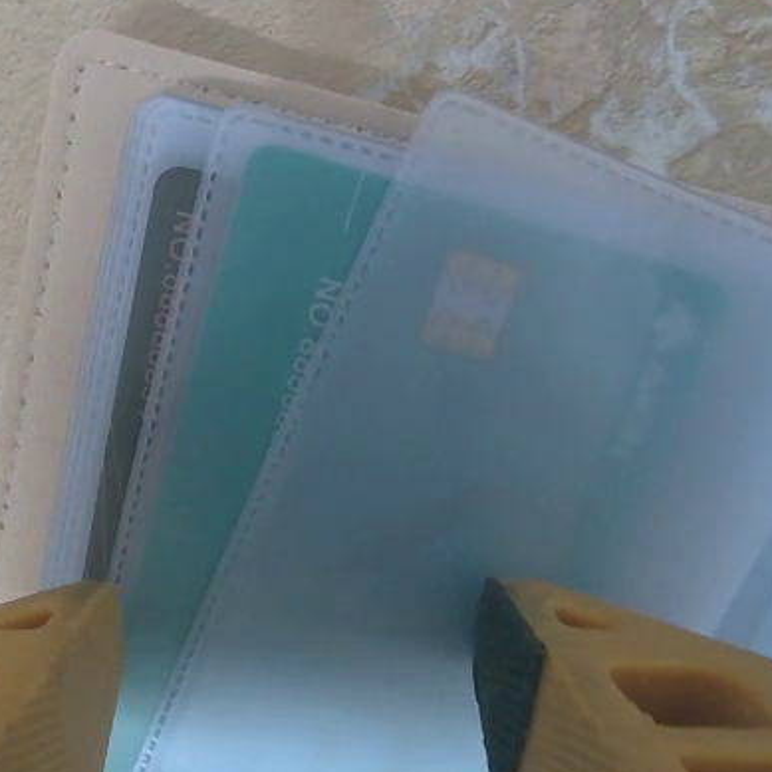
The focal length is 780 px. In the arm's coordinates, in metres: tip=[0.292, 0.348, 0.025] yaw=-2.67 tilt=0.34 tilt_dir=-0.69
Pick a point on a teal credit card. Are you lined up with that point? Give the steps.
Teal credit card: at (266, 302)
Where the gripper would land: (307, 606)
Gap right in the picture ≈ -0.004 m
Gap up in the picture ≈ 0.038 m
Picture right, in the arm's axes = (cos(yaw), sin(yaw)) = (cos(-2.67), sin(-2.67)) = (-0.891, -0.454)
Picture up, in the arm's axes = (-sin(yaw), cos(yaw)) = (0.454, -0.891)
Move = gap right · picture right + gap up · picture up = -0.004 · (-0.891, -0.454) + 0.038 · (0.454, -0.891) = (0.021, -0.032) m
New position = tip + move = (0.292, 0.348) + (0.021, -0.032) = (0.313, 0.316) m
Length of the move = √(0.021² + (-0.032)²) = 0.038 m
Lined up (within 0.02 m)? 0.038 ≥ 0.02, so no
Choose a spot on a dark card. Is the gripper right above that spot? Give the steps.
Dark card: at (141, 336)
Where the gripper would land: (307, 606)
Gap right in the picture ≈ -0.019 m
Gap up in the picture ≈ 0.033 m
Picture right, in the arm's axes = (cos(yaw), sin(yaw)) = (cos(-2.67), sin(-2.67)) = (-0.891, -0.454)
Picture up, in the arm's axes = (-sin(yaw), cos(yaw)) = (0.454, -0.891)
Move = gap right · picture right + gap up · picture up = -0.019 · (-0.891, -0.454) + 0.033 · (0.454, -0.891) = (0.032, -0.021) m
New position = tip + move = (0.292, 0.348) + (0.032, -0.021) = (0.324, 0.327) m
Length of the move = √(0.032² + (-0.021)²) = 0.038 m
Lined up (within 0.02 m)? 0.038 ≥ 0.02, so no
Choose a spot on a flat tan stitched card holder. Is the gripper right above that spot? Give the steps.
Flat tan stitched card holder: at (36, 320)
Where the gripper would land: (307, 606)
Gap right in the picture ≈ -0.038 m
Gap up in the picture ≈ 0.033 m
Picture right, in the arm's axes = (cos(yaw), sin(yaw)) = (cos(-2.67), sin(-2.67)) = (-0.891, -0.454)
Picture up, in the arm's axes = (-sin(yaw), cos(yaw)) = (0.454, -0.891)
Move = gap right · picture right + gap up · picture up = -0.038 · (-0.891, -0.454) + 0.033 · (0.454, -0.891) = (0.049, -0.012) m
New position = tip + move = (0.292, 0.348) + (0.049, -0.012) = (0.341, 0.336) m
Length of the move = √(0.049² + (-0.012)²) = 0.050 m
Lined up (within 0.02 m)? 0.050 ≥ 0.02, so no
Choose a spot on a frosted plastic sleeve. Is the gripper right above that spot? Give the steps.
Frosted plastic sleeve: at (542, 520)
Where the gripper would land: (307, 606)
Gap right in the picture ≈ 0.027 m
Gap up in the picture ≈ 0.012 m
Picture right, in the arm's axes = (cos(yaw), sin(yaw)) = (cos(-2.67), sin(-2.67)) = (-0.891, -0.454)
Picture up, in the arm's axes = (-sin(yaw), cos(yaw)) = (0.454, -0.891)
Move = gap right · picture right + gap up · picture up = 0.027 · (-0.891, -0.454) + 0.012 · (0.454, -0.891) = (-0.019, -0.023) m
New position = tip + move = (0.292, 0.348) + (-0.019, -0.023) = (0.273, 0.325) m
Length of the move = √((-0.019)² + (-0.023)²) = 0.030 m
Lined up (within 0.02 m)? 0.030 ≥ 0.02, so no
